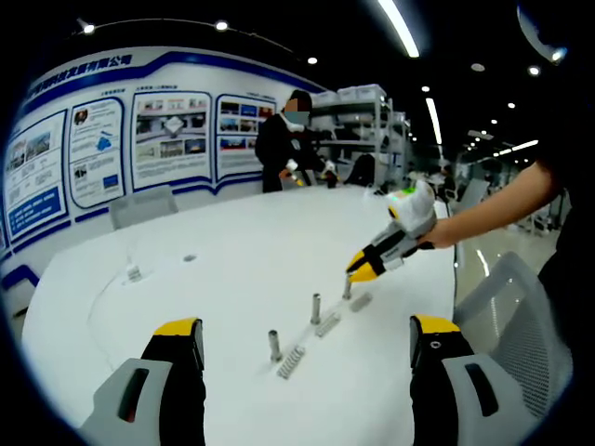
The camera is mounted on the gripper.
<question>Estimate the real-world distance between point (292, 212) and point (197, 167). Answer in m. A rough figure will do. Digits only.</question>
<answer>1.7</answer>
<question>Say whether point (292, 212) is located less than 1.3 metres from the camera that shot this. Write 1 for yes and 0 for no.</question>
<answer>1</answer>
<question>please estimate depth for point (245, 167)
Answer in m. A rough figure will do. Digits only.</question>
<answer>2.5</answer>
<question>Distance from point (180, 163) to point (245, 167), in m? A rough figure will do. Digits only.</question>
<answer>0.9</answer>
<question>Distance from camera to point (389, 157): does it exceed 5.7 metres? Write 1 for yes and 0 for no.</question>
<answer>0</answer>
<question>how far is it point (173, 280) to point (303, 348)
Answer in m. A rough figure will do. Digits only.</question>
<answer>0.3</answer>
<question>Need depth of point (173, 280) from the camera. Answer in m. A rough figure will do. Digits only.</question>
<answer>0.4</answer>
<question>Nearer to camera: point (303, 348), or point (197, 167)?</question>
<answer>point (303, 348)</answer>
